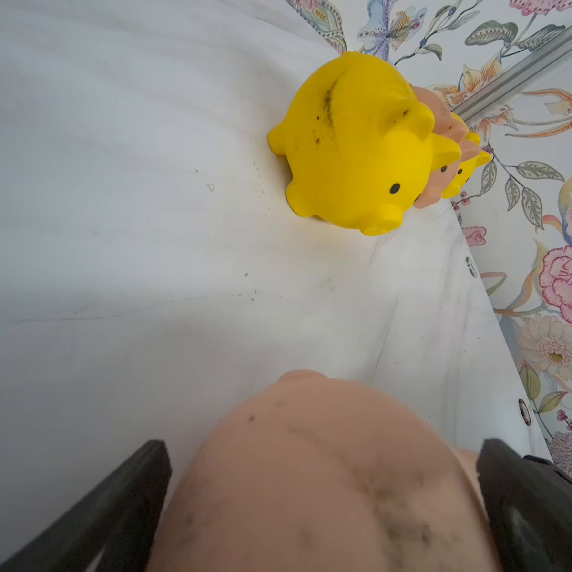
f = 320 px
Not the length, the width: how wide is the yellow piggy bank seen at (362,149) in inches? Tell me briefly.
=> Width-wise, the yellow piggy bank seen at (362,149) comes in at 4.1 inches.
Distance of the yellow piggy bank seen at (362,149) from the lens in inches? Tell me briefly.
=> The z-distance from the camera to the yellow piggy bank seen at (362,149) is 7.5 inches.
